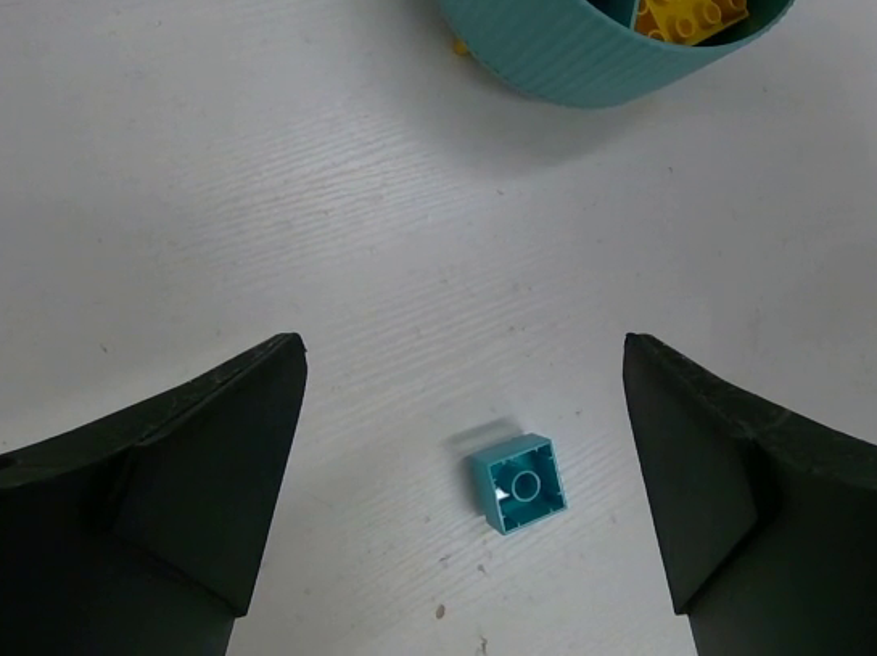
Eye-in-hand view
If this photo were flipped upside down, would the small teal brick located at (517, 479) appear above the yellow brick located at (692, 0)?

yes

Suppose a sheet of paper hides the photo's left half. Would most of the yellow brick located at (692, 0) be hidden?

no

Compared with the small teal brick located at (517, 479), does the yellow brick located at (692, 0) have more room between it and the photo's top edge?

no

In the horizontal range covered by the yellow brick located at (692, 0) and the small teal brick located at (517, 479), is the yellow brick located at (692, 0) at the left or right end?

right

